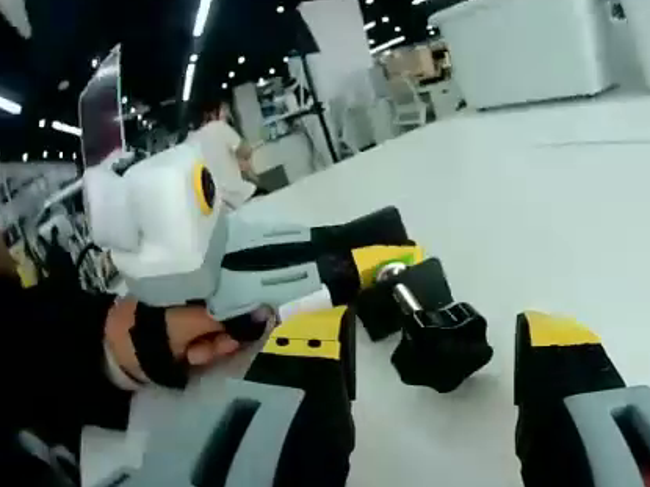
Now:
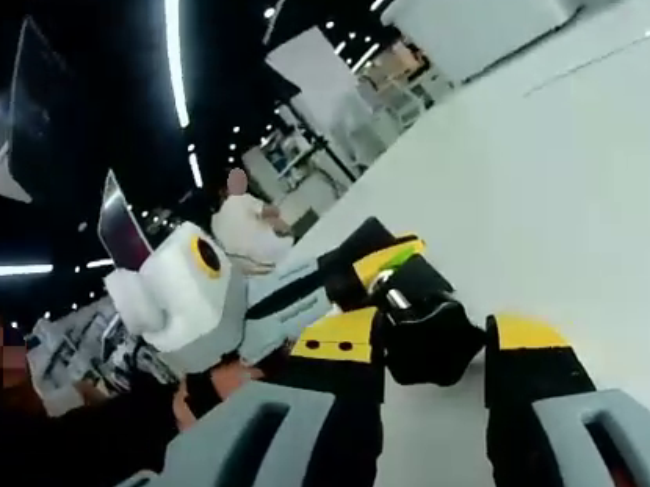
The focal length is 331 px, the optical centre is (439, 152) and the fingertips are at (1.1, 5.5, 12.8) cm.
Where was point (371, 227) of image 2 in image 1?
[388, 217]
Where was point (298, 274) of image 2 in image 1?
[286, 238]
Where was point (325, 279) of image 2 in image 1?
[319, 255]
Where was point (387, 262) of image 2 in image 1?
[391, 259]
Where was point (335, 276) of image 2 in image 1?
[333, 256]
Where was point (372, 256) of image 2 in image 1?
[374, 249]
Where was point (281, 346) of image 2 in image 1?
[254, 311]
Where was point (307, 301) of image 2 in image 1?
[295, 272]
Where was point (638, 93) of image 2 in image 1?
out of view
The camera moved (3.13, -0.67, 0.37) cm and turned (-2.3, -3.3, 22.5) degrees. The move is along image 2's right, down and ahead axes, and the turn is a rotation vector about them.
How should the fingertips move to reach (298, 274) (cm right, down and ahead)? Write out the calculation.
Same point in image 1: (286, 238)
Lens distortion: too large to triangulate
Depth by eye ≈ 19.5 cm
Right of the camera ≈ -9.4 cm
Down from the camera ≈ 8.1 cm
From the fingertips = (right, down, depth) - fingertips = (-9.4, 8.1, 19.5) - (1.1, 5.5, 12.8) = (-10.5, 2.6, 6.7) cm
Between the fingers? no
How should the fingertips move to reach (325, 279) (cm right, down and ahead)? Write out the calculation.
Same point in image 1: (319, 255)
Lens distortion: too large to triangulate
Depth by eye ≈ 18.2 cm
Right of the camera ≈ -7.0 cm
Down from the camera ≈ 7.7 cm
From the fingertips = (right, down, depth) - fingertips = (-7.0, 7.7, 18.2) - (1.1, 5.5, 12.8) = (-8.1, 2.2, 5.4) cm
Between the fingers? no
